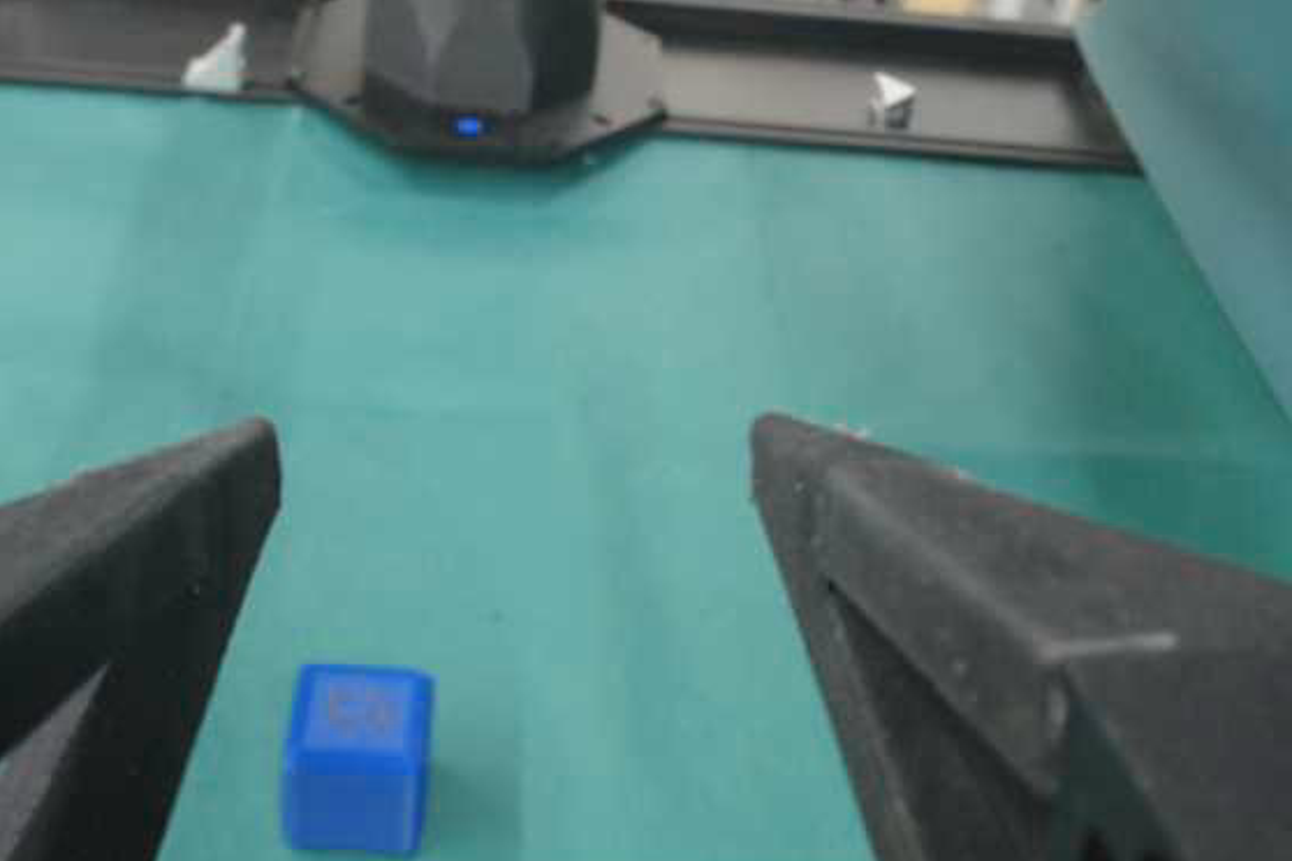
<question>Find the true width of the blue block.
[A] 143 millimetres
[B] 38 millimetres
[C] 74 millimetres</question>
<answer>B</answer>
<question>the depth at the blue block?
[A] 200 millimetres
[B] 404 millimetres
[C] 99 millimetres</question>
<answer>B</answer>
